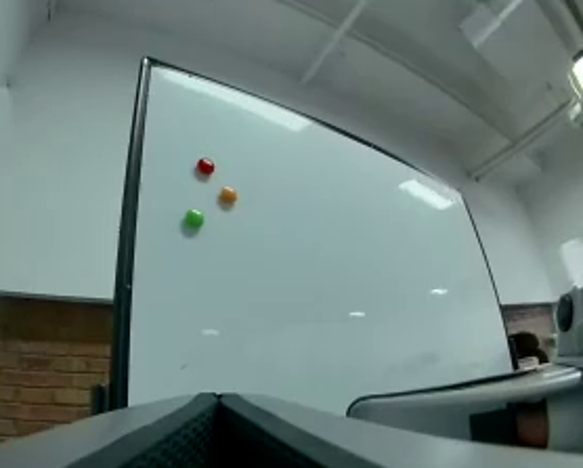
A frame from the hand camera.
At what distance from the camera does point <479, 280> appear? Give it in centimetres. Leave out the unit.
96.6
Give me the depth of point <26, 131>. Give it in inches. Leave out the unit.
37.2
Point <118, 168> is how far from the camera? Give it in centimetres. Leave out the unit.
112.9
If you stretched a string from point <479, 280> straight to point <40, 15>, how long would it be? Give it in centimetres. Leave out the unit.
225.3
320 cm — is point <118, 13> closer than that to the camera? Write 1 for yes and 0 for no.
1
